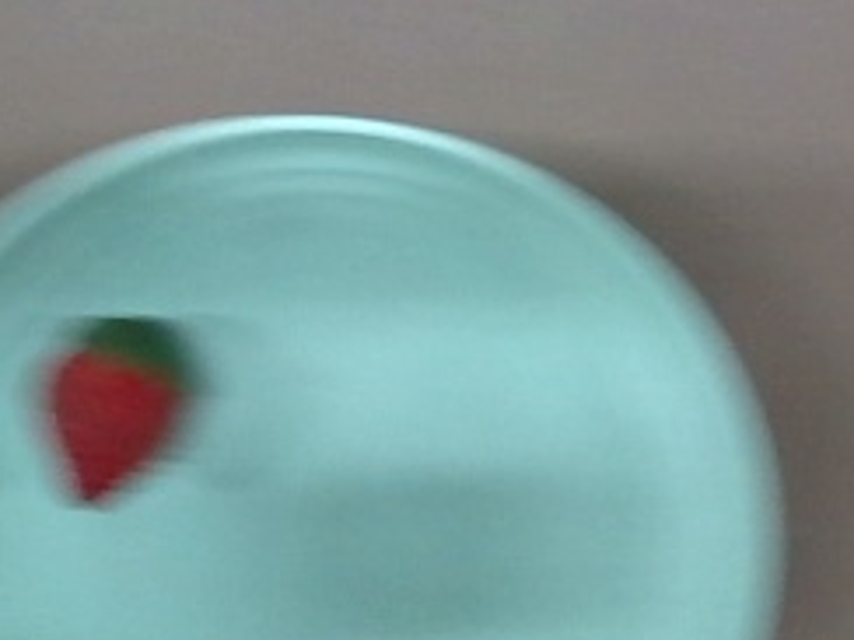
The estimated width of the strawberry at pixel (124, 375) is 1.1 inches.
Along the camera's viewing axis, the strawberry at pixel (124, 375) is 10.9 inches out.
